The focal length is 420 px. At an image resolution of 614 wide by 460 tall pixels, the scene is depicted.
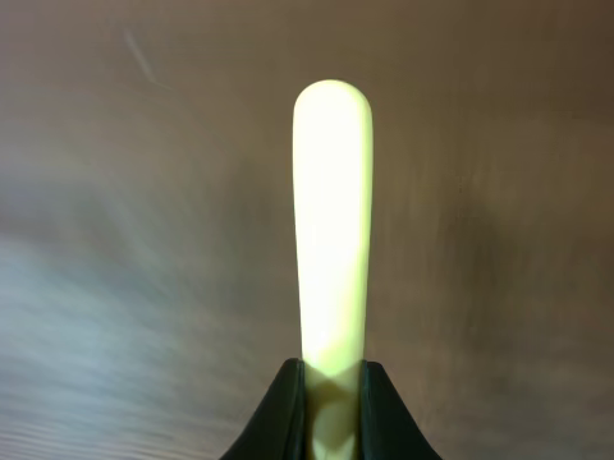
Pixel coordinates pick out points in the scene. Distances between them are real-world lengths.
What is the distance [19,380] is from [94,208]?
72 millimetres

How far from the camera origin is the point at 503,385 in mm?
142

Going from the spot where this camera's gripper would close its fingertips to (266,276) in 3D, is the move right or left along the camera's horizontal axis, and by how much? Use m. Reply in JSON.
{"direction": "left", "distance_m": 0.021}

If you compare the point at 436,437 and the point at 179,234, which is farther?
the point at 179,234

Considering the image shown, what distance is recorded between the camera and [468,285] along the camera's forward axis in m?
0.155

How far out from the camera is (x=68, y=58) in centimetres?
21.7

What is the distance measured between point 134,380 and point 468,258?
13.5 centimetres

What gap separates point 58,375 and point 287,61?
0.165 metres

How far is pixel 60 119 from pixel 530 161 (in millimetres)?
216

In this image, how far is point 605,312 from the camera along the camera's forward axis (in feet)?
0.477

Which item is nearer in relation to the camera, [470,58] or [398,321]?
[398,321]

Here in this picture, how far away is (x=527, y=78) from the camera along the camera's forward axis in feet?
0.599

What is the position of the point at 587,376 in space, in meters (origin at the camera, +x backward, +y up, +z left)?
(-0.139, -0.052, -0.099)

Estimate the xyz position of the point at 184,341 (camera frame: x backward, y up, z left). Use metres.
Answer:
(-0.161, -0.043, 0.046)

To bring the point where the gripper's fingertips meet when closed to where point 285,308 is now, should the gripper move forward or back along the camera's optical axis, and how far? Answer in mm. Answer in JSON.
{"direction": "forward", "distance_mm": 66}

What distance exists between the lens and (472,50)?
0.627ft

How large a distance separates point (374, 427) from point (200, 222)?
0.130 m

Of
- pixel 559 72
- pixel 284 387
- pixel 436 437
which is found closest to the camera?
pixel 284 387

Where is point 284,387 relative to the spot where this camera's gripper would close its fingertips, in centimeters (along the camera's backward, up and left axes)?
(1.7, 0.5, 1.0)

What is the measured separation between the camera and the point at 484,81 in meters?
0.185

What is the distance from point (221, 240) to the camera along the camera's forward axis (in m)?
0.173

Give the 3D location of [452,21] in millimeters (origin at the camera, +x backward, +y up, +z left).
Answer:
(-198, 103, -71)

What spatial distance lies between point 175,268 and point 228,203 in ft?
0.112

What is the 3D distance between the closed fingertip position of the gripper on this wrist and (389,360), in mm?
61

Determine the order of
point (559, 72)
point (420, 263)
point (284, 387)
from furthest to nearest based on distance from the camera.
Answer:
1. point (559, 72)
2. point (420, 263)
3. point (284, 387)

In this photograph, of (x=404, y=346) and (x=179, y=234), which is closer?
(x=404, y=346)

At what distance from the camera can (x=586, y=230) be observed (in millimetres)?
156
